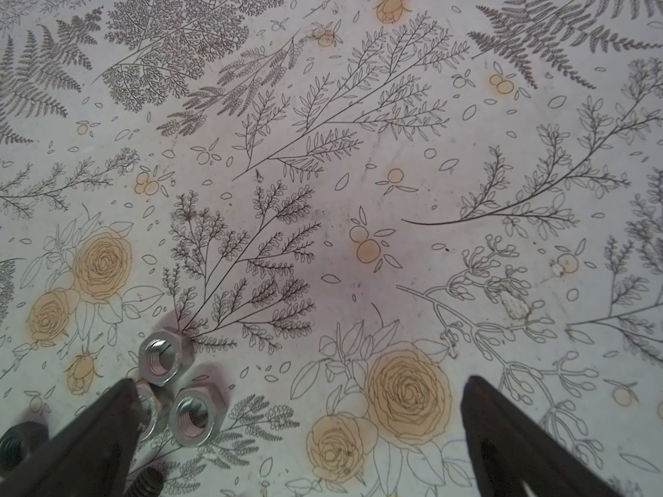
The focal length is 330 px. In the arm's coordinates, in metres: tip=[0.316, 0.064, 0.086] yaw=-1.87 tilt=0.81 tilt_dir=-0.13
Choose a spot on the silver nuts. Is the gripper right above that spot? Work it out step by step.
Silver nuts: at (162, 356)
Spot straight below the gripper: (328, 371)
Offset right in the image ≈ -0.087 m
Offset up in the image ≈ 0.006 m
Image right, in the arm's axes = (cos(yaw), sin(yaw)) = (cos(-1.87), sin(-1.87)) = (-0.295, -0.956)
Image up, in the arm's axes = (-sin(yaw), cos(yaw)) = (0.956, -0.295)
Move = offset right × image right + offset up × image up = -0.087 × (-0.295, -0.956) + 0.006 × (0.956, -0.295) = (0.031, 0.081) m
New position = tip + move = (0.316, 0.064) + (0.031, 0.081) = (0.347, 0.145) m
Length of the move = √(0.031² + 0.081²) = 0.087 m
Lined up (within 0.02 m)? 0.087 ≥ 0.02, so no
